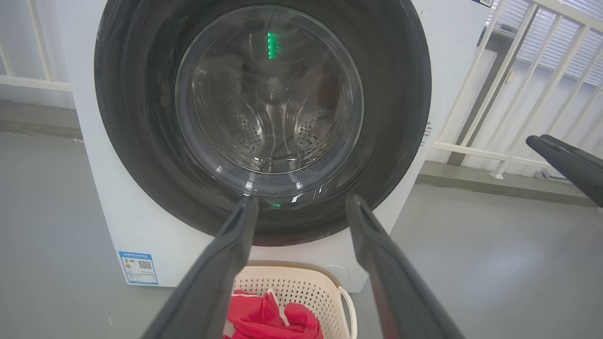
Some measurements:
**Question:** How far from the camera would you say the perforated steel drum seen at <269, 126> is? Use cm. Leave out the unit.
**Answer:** 42.3

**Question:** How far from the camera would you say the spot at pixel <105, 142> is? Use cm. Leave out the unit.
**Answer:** 36.6

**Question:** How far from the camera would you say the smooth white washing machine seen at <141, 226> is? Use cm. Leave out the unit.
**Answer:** 45.5

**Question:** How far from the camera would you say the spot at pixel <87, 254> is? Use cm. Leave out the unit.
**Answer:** 61.6

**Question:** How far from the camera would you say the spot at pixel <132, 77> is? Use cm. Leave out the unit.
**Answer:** 30.4

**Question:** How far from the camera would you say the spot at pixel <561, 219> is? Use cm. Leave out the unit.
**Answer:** 136.1

